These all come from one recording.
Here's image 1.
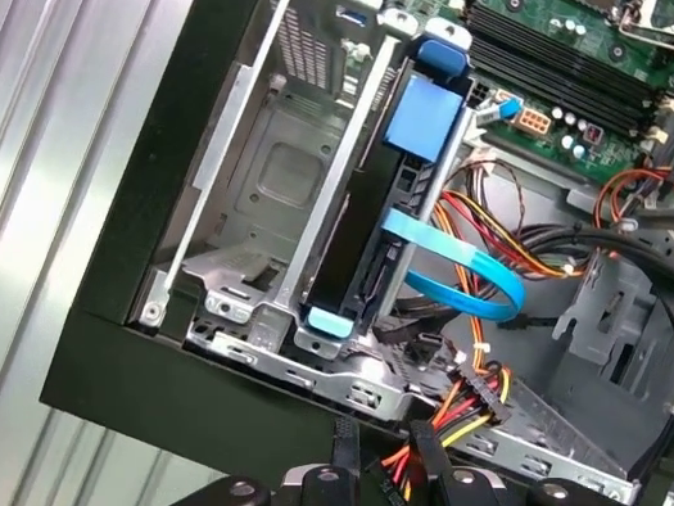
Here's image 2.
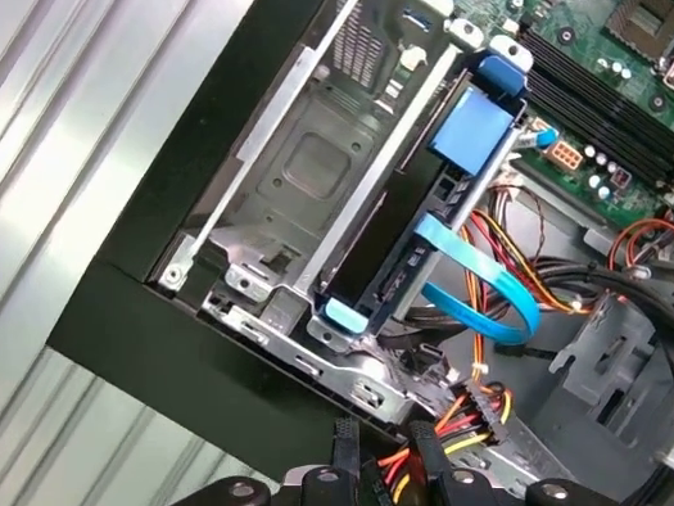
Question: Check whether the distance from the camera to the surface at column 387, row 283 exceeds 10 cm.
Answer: Yes

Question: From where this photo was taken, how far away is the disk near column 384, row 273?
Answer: 19.2 cm

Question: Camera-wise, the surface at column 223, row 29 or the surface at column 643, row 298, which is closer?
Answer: The surface at column 643, row 298

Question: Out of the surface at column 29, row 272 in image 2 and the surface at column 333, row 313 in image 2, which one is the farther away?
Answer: The surface at column 29, row 272 in image 2

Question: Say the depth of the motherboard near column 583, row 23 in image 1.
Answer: 32.1 cm

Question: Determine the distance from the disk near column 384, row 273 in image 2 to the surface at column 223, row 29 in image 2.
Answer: 23.1 cm

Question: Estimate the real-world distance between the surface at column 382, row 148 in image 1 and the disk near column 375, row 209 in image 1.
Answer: 2.3 cm

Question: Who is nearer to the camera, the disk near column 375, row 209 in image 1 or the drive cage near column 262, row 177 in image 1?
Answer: The disk

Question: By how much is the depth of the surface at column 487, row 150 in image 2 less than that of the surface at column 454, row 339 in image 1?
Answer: 16.5 cm

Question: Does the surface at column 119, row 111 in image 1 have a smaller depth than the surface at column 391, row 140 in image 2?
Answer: No

